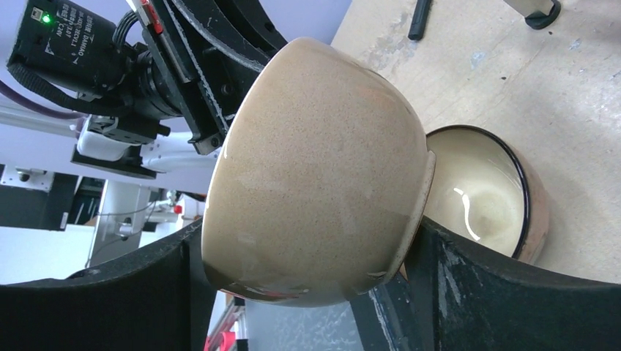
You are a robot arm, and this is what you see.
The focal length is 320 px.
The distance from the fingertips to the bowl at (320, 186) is 2 inches.
